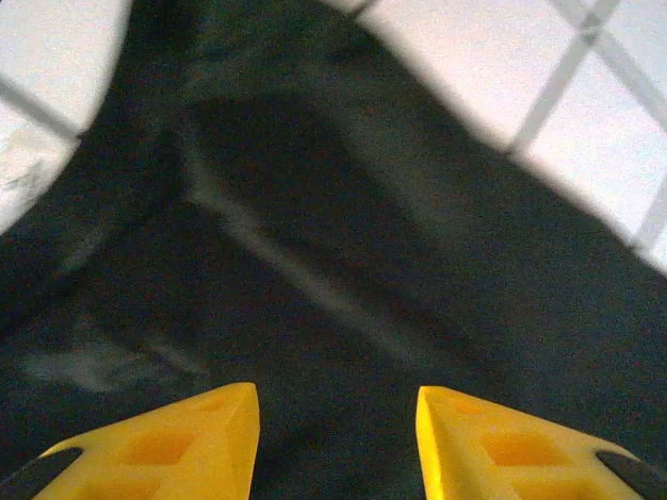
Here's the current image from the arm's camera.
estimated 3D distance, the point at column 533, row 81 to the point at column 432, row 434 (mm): 200
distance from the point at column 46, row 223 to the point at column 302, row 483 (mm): 139
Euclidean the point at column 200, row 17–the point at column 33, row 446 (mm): 169
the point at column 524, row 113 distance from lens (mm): 214
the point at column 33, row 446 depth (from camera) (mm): 146
